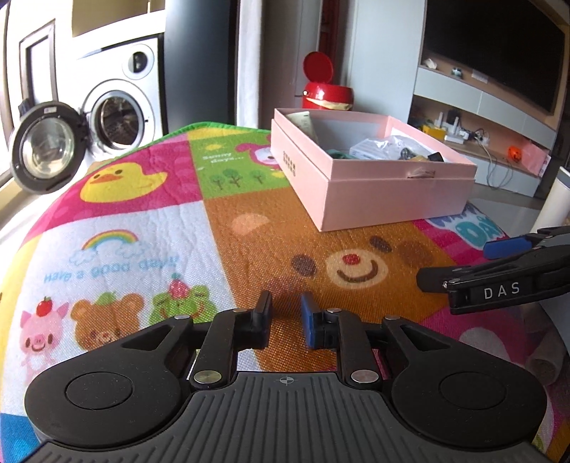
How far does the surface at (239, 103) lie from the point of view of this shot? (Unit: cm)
112.1

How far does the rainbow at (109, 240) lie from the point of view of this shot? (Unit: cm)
20.3

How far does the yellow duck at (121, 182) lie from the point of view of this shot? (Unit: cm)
29.4

